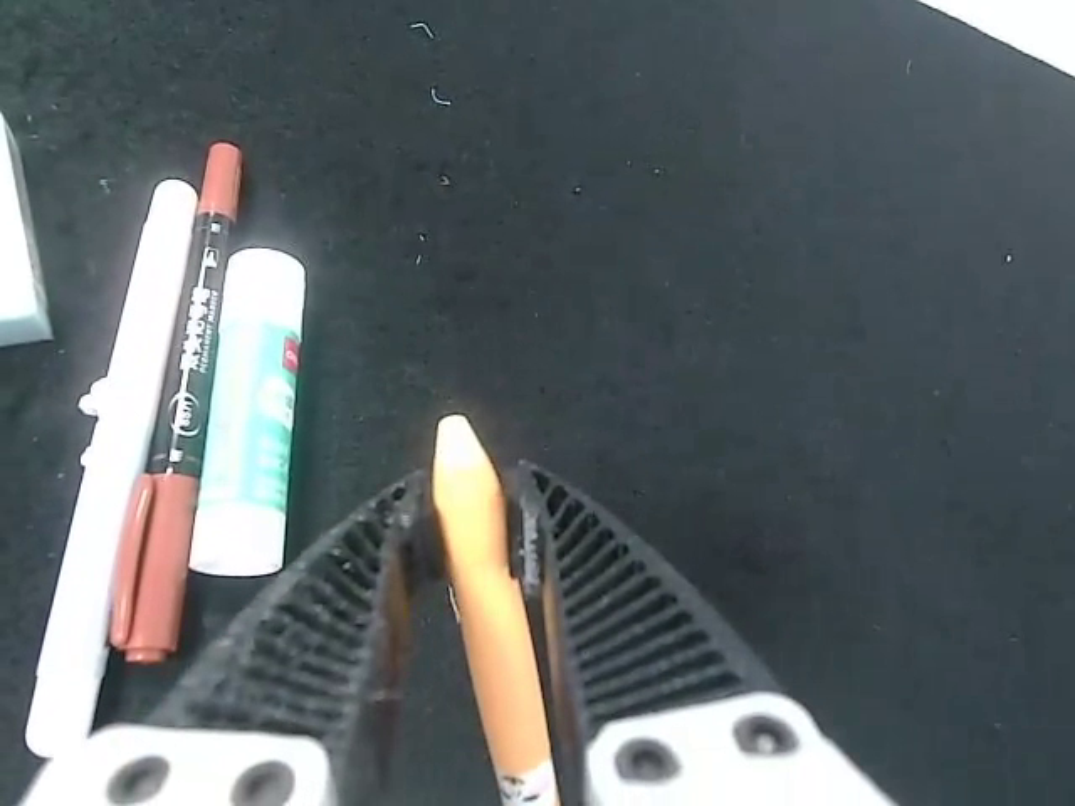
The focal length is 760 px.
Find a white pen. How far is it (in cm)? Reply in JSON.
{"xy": [110, 486], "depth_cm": 16.8}
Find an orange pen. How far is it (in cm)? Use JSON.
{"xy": [479, 570], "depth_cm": 12.8}
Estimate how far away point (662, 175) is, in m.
0.28
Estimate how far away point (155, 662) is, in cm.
16.3
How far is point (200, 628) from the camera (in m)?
0.17
